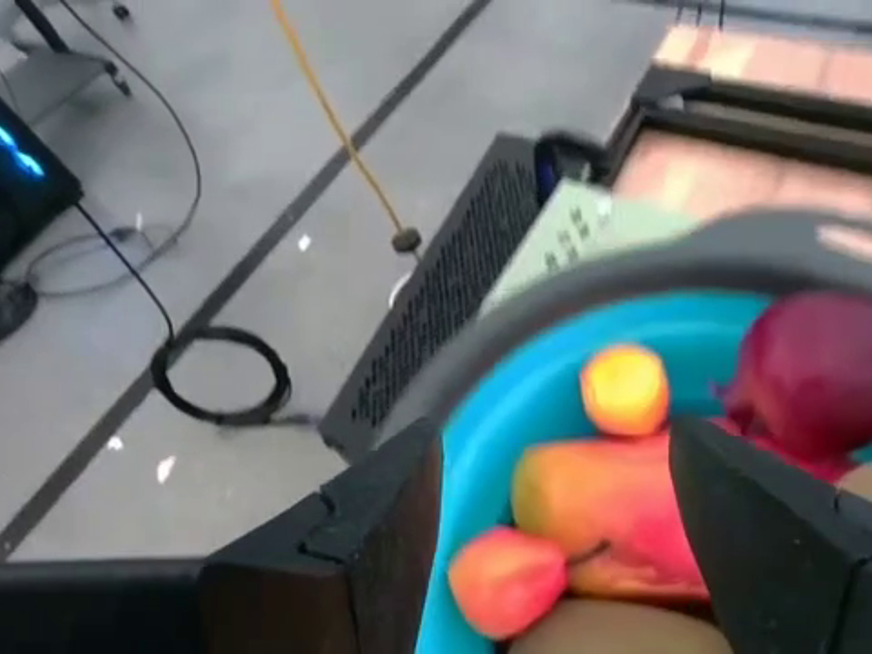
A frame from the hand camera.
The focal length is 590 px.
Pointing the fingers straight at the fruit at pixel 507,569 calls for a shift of 1 centimeter left and 7 centimeters down.
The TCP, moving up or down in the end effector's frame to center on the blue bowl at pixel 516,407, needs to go 4 centimeters down.
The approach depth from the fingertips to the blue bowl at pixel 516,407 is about 8 centimeters.
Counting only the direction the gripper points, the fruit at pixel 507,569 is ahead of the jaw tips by 4 centimeters.
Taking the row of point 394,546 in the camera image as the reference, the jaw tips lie above it.
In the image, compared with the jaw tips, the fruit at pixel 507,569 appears lower.
